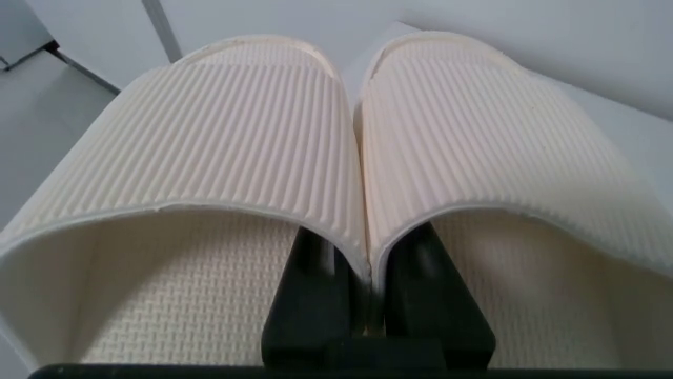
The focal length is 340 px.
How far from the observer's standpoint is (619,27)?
0.331 metres

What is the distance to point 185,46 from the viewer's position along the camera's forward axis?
78.5 cm

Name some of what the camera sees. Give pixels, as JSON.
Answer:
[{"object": "slippers", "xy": [242, 137]}]

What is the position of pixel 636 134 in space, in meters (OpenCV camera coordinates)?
(0.342, -0.059, 0.378)

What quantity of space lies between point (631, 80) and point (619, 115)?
0.134ft

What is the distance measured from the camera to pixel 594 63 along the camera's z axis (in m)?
0.361

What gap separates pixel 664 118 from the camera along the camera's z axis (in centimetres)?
35.9

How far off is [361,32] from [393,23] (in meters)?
0.054

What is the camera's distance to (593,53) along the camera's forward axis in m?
0.356

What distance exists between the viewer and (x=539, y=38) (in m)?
0.374

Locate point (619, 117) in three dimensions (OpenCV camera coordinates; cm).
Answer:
(32.3, -7.8, 37.9)

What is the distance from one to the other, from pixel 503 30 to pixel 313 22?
274 millimetres

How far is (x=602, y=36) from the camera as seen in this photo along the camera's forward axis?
34.3 centimetres

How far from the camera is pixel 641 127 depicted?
1.224 ft
